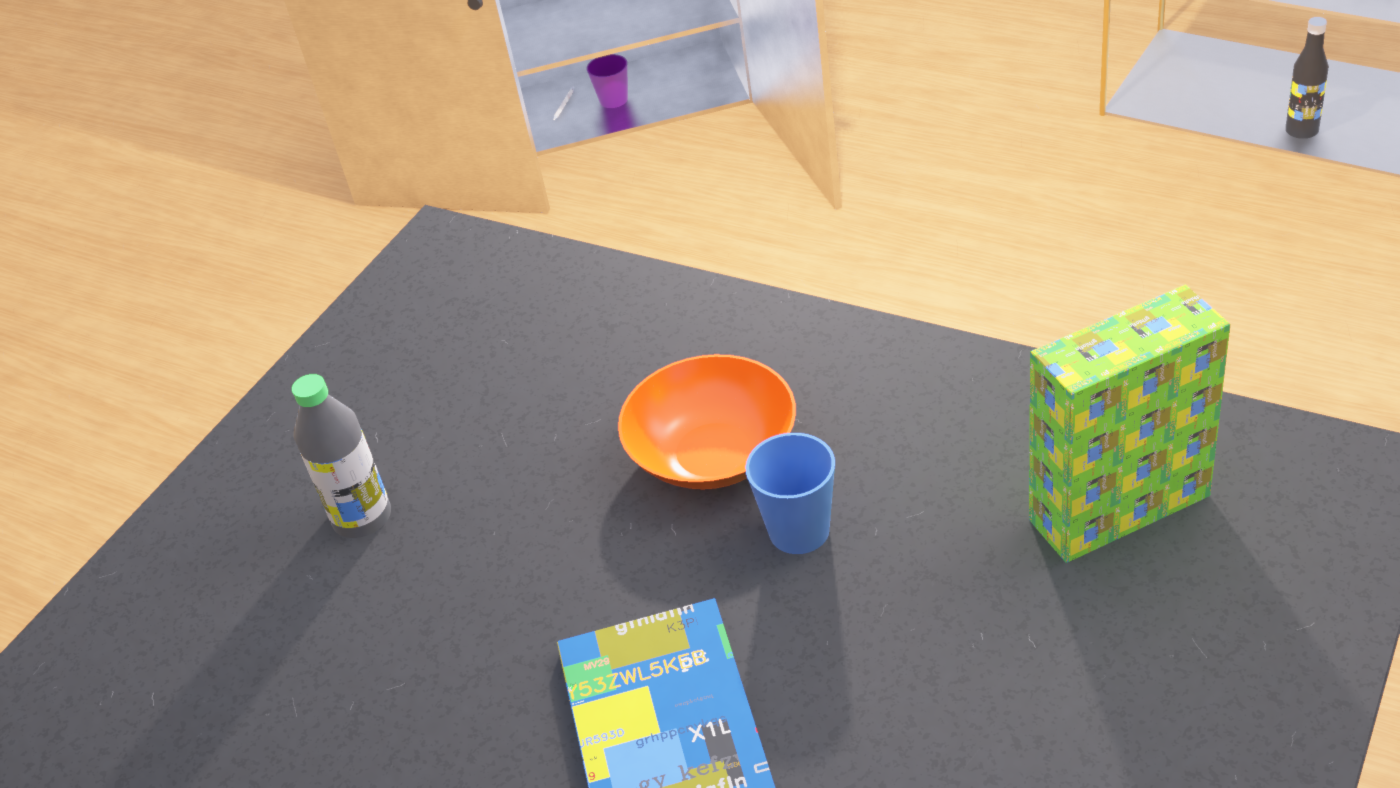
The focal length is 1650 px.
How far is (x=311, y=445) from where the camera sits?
1528 mm

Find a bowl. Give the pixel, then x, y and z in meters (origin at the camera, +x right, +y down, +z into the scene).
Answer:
[704,419], at (0.005, 0.026, 1.661)

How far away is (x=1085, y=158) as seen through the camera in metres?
3.11

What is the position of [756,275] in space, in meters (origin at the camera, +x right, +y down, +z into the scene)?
(0.103, -0.215, 2.991)

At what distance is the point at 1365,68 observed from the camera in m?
3.18

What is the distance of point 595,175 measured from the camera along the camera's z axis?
3.28 meters

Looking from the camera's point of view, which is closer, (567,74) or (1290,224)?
(1290,224)

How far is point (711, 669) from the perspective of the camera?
1.42 meters

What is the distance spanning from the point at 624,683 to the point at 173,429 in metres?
1.72

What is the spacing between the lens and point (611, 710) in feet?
4.61

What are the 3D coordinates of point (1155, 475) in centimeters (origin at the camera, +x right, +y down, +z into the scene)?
(40.1, 7.2, 145.0)

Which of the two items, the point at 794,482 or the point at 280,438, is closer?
the point at 794,482

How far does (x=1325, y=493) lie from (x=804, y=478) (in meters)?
0.47

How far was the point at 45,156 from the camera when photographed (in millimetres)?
3601

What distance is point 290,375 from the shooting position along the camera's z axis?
5.915 feet

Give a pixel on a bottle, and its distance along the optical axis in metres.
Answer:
(338, 460), 1.542 metres

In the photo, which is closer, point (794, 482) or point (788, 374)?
point (794, 482)

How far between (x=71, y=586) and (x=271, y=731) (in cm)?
30.7

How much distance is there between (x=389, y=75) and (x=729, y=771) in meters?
2.02
